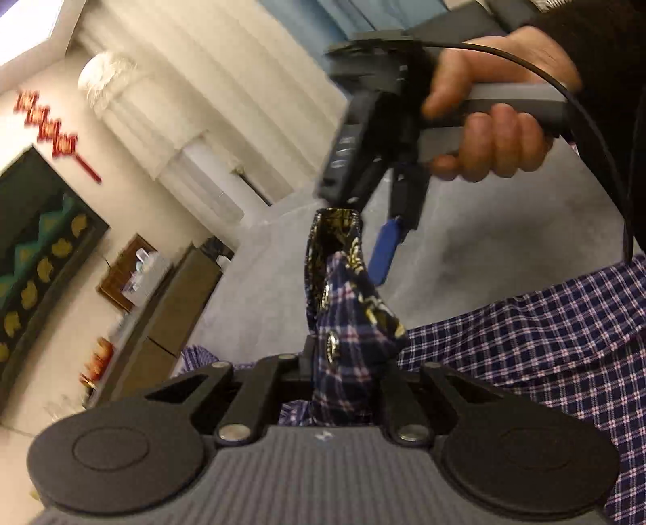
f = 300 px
What depth would a depth sensor at the camera report for the point at [503, 267]? 0.7 feet
What depth would a depth sensor at the camera report for the point at [485, 167]? 0.5 feet
What depth would a depth sensor at the camera report for the point at [569, 213]? 0.6 feet
What depth would a depth sensor at the camera report for the point at [162, 220]? 5.4 feet
What depth would a depth sensor at the camera report for the point at [89, 319]? 4.0 feet
What depth would a depth sensor at the camera report for the point at [160, 236]? 5.3 feet
Give me the direct distance from the point at [569, 213] to the point at [89, 319]. 5.9 feet
Tell me the distance between the camera and the point at [308, 107]. 4.7 feet
